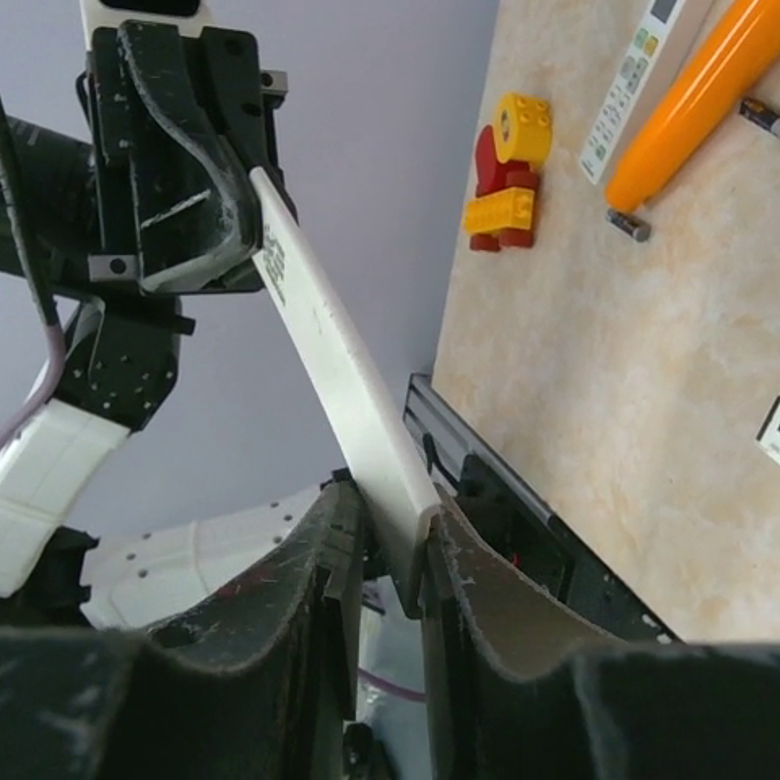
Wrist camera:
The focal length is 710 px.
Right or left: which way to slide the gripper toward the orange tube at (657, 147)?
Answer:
right
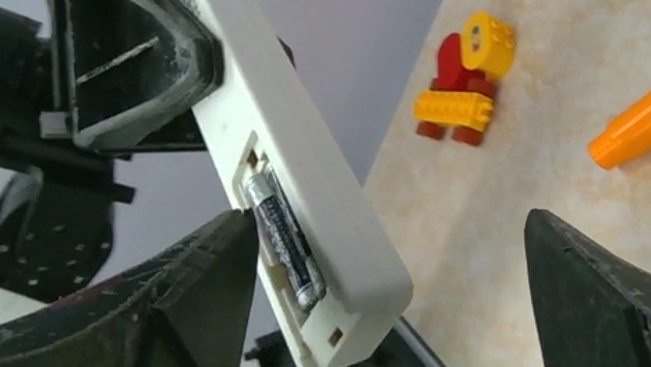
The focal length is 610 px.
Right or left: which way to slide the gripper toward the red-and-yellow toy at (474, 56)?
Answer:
right
